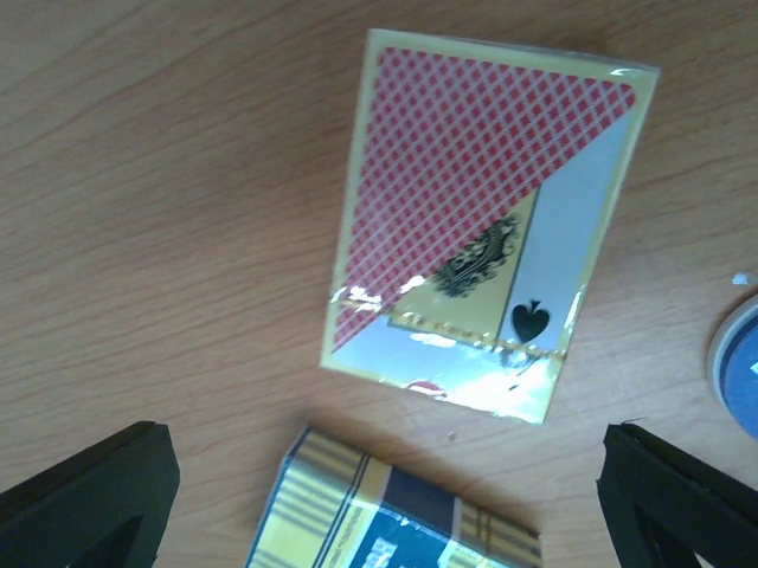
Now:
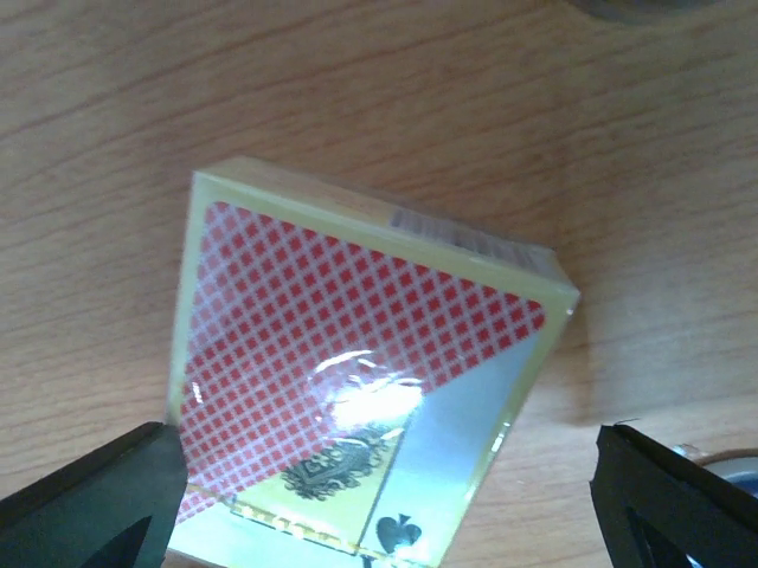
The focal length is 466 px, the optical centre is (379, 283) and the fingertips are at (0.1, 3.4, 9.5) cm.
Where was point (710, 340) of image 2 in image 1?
out of view
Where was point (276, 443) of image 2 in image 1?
[427, 246]
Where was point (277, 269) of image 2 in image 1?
[430, 92]
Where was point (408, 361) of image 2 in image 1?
[531, 151]
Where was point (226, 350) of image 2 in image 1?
[390, 169]
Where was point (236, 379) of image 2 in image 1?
[397, 193]
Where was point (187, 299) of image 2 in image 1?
[361, 131]
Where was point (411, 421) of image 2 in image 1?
[536, 206]
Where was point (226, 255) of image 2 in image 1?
[392, 88]
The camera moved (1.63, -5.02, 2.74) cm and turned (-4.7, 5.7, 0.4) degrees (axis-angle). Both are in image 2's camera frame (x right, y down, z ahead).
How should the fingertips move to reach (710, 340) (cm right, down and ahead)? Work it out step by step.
Match in image 1: out of view, so can't triangulate
Estimated depth ≈ 9.3 cm
Right of the camera = (x - centre x) * depth / focal length = (710 - 379) * 9.3 / 466 = 6.6 cm
Down from the camera = (y - centre y) * depth / focal length = (340 - 283) * 9.3 / 466 = 1.1 cm
From the fingertips = (right, down, depth) - fingertips = (6.6, 1.1, 9.3) - (0.1, 3.4, 9.5) = (6.5, -2.3, -0.2) cm
Would closing now pinch that exact spot? no
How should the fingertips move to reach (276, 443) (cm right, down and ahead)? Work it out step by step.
Match in image 1: (427, 246)
Lens distortion: small
Corrected for the turn = (427, 246) rotated by (4.7, -5.7, -0.4) degrees = (380, 207)
Parallax in y = 207 - 443 = -236 px
Pixels from centre = 207 - 283 = -76 px
Depth = (focal length * move down - pixels from centre * move ahead) / parallax = (466 * (-5.02) - (-76) * 2.74) / (-236) = (-2339.32 - (-208.24)) / (-236) = -2131.08 / (-236) = 9.0 cm
Right of the camera = (x - centre x) * depth / focal length = (276 - 379) * 9.0 / 466 = -2.0 cm
Down from the camera = (y - centre y) * depth / focal length = (443 - 283) * 9.0 / 466 = 3.1 cm
From the fingertips = (right, down, depth) - fingertips = (-2.0, 3.1, 9.0) - (0.1, 3.4, 9.5) = (-2.1, -0.3, -0.5) cm
Would closing now pinch that exact spot? maybe
